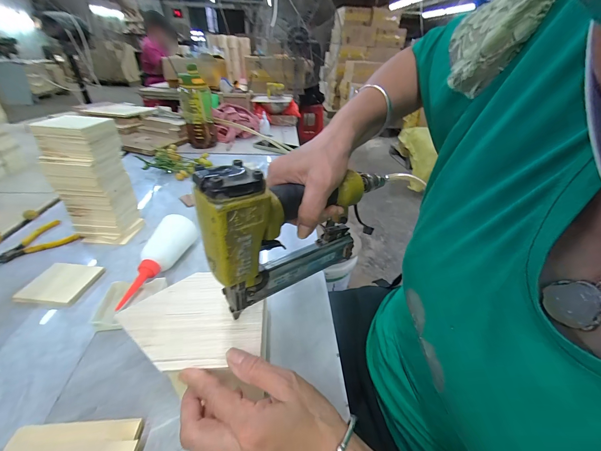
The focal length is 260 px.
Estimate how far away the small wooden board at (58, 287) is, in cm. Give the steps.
Edge pixels: (13, 299), (104, 268)
Actual size ~ 15.1 cm
Size in pixels = sqrt((104 - 13)**2 + (299 - 268)**2) = 96 px
Depth = focal length * actual size / size in pixels = 260 * 15.1 / 96 = 40.9 cm
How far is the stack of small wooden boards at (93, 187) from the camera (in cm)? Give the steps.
Edge pixels: (68, 114), (105, 244)
Actual size ~ 24.4 cm
Size in pixels = sqrt((105 - 68)**2 + (244 - 114)**2) = 135 px
Depth = focal length * actual size / size in pixels = 260 * 24.4 / 135 = 47.0 cm
